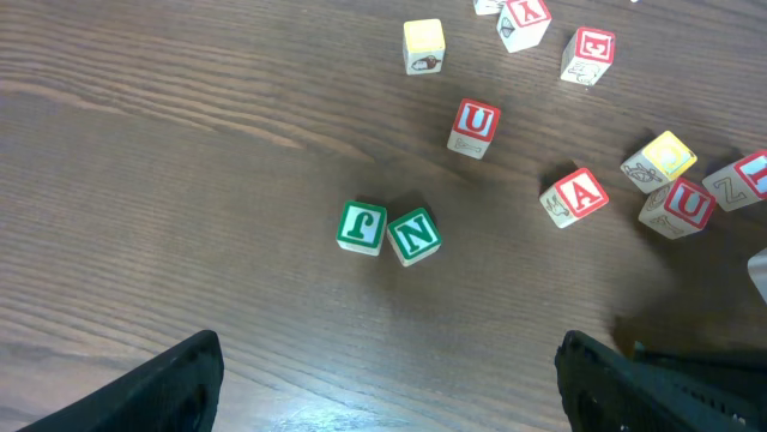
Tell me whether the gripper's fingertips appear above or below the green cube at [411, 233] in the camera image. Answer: The gripper's fingertips appear below the green cube at [411, 233] in the camera image.
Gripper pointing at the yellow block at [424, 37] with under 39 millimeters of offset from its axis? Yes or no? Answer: no
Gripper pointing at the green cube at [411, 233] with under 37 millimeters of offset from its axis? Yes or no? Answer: no
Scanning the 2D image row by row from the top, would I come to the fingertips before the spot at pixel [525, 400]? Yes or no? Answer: Yes.
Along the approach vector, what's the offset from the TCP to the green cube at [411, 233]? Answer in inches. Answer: The green cube at [411, 233] is 6.5 inches ahead.
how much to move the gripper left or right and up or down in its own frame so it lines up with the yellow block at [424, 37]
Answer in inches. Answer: You'd move 1.2 inches right and 2.5 inches up.
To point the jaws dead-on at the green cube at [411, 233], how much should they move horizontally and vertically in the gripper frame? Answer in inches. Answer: Go 0.7 inches right and 2.2 inches down.
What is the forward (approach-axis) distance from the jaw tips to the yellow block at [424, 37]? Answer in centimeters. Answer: About 27.1 centimeters, forward only.
